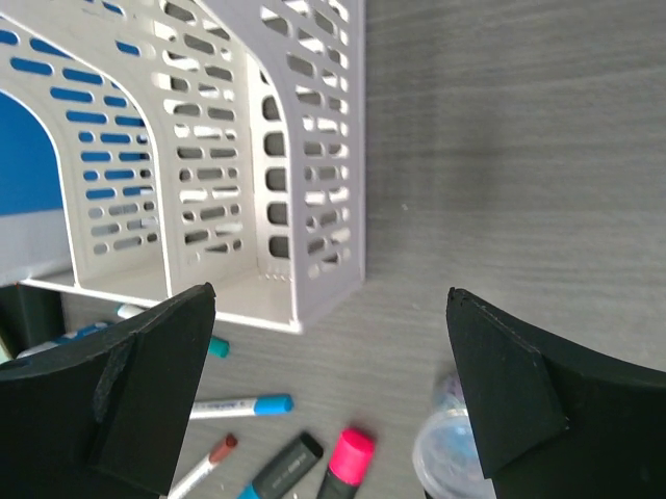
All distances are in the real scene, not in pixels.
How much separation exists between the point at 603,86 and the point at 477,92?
60 mm

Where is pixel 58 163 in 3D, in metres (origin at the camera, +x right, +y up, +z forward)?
(-0.167, 0.052, 0.244)

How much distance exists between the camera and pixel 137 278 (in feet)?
0.910

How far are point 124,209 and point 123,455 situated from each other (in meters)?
0.243

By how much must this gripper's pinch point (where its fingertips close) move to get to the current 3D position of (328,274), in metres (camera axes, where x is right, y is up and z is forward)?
(-0.001, 0.004, 0.073)

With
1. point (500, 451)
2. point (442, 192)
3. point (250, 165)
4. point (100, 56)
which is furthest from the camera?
point (250, 165)

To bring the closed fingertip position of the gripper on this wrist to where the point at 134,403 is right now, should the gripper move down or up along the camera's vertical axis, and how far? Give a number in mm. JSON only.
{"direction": "down", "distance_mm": 18}

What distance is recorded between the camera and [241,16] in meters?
0.139

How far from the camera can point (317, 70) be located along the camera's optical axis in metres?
0.194

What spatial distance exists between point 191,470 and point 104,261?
0.764 feet

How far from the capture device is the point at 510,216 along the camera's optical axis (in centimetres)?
22.9

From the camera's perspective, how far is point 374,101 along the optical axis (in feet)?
0.812

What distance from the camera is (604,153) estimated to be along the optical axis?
0.674ft

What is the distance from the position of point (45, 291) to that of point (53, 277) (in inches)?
6.44

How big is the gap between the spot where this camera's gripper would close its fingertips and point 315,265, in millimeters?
63

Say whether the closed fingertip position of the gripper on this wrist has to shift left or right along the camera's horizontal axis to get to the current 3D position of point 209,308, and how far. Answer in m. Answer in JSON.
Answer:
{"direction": "left", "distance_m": 0.042}

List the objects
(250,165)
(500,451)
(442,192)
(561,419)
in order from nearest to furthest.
(561,419) < (500,451) < (442,192) < (250,165)

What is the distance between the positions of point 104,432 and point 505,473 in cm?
9.2

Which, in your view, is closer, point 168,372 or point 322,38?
point 168,372

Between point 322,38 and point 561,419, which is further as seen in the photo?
point 322,38

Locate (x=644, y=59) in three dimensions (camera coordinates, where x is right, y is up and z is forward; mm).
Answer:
(147, 90, 192)

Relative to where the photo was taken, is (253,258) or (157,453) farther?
(253,258)

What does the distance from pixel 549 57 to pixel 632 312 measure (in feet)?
0.461

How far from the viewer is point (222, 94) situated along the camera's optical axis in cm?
26.1

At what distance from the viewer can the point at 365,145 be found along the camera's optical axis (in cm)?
25.3

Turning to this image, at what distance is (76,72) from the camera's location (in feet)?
0.823

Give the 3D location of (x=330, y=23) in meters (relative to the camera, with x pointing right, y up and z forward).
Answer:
(-0.002, 0.122, 0.218)
